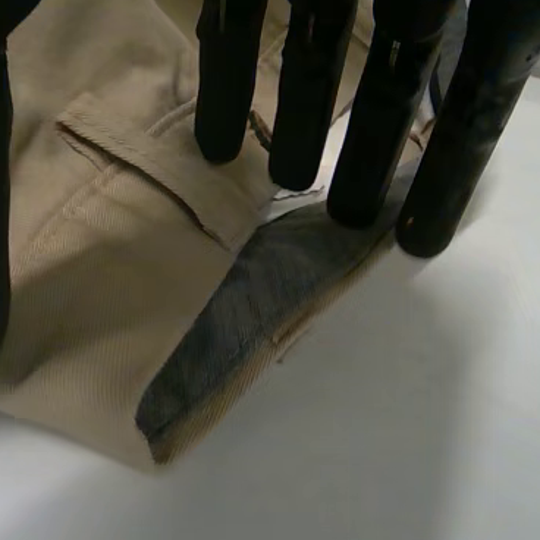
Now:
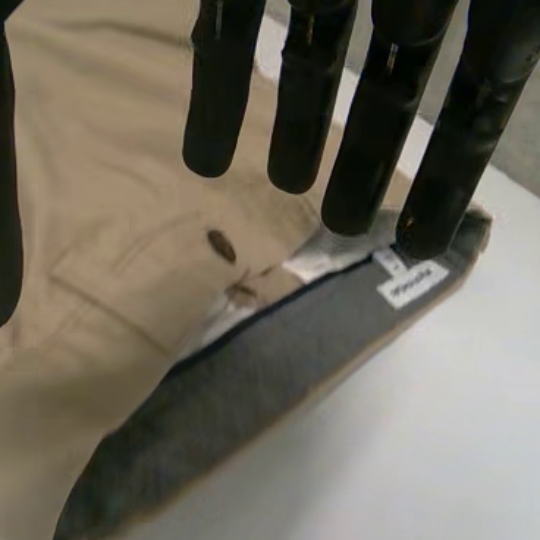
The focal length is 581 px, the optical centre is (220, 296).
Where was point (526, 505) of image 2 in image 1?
out of view
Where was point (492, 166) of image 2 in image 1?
out of view
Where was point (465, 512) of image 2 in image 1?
out of view
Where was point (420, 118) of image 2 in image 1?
out of view
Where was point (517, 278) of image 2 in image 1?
out of view
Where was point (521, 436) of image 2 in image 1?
out of view
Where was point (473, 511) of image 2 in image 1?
out of view
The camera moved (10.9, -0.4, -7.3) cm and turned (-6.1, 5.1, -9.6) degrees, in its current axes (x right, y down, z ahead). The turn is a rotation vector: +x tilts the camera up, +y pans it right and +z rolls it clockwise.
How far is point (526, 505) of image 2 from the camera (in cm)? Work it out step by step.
Same point in image 1: out of view, so can't triangulate
Estimated depth ≈ 24.6 cm
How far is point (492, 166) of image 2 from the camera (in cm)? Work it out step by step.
Same point in image 1: out of view, so can't triangulate
Estimated depth ≈ 60.7 cm
